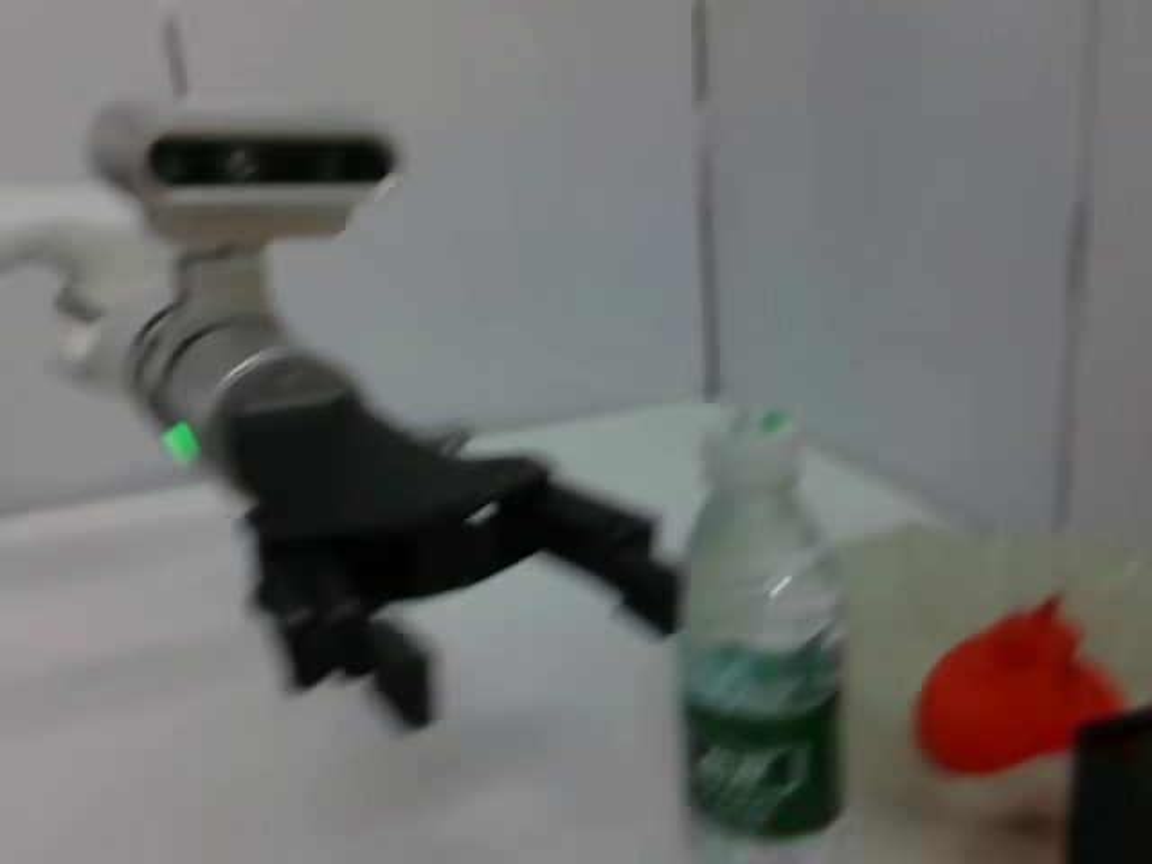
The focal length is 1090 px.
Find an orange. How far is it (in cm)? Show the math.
Position in the image: (1007, 693)
Endpoints: (924, 752), (1077, 655)
Apparent size = √((1077 - 924)² + (752 - 655)²) = 181 px
True size ≈ 7.1 cm
Distance from the camera = focal length × true size / apparent size = 1090 × 7.1 / 181 = 42.8 cm
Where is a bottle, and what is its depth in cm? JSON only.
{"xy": [762, 672], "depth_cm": 36.7}
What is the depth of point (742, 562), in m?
0.36
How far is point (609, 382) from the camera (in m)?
0.96
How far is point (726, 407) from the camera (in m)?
0.96
